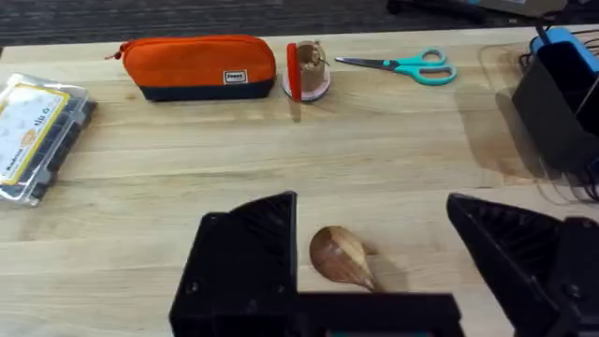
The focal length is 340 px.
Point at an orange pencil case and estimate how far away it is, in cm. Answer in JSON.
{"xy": [198, 65], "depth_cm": 51.7}
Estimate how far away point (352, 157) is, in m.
0.535
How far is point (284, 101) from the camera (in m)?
0.575
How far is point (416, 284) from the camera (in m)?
0.461
